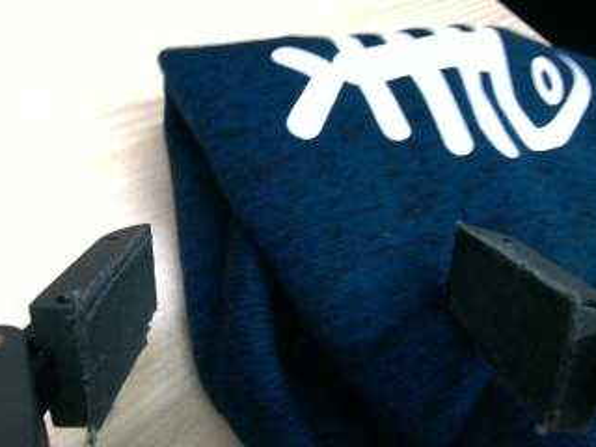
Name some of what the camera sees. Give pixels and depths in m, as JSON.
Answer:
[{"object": "blue garment", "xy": [392, 231], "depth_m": 0.112}]

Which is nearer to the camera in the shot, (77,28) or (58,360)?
(58,360)

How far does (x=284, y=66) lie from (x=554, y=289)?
94 mm

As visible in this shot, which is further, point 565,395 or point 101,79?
point 101,79

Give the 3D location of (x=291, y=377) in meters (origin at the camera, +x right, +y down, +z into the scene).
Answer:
(-0.002, 0.037, 0.096)

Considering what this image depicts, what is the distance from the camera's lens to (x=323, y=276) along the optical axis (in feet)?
0.337

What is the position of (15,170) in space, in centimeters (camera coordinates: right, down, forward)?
(-9.3, -1.8, 12.6)

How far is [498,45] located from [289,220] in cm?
11.7

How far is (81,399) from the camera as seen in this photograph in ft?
0.207

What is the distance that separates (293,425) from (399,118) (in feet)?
0.305

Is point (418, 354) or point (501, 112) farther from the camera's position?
point (501, 112)

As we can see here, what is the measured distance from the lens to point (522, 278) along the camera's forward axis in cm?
7.5

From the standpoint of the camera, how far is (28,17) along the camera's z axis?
16.2cm

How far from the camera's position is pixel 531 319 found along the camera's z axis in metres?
0.073

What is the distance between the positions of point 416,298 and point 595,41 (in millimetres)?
427

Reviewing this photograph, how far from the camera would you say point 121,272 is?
76mm

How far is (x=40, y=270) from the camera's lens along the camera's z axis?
0.113m

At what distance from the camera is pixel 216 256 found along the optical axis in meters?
0.105
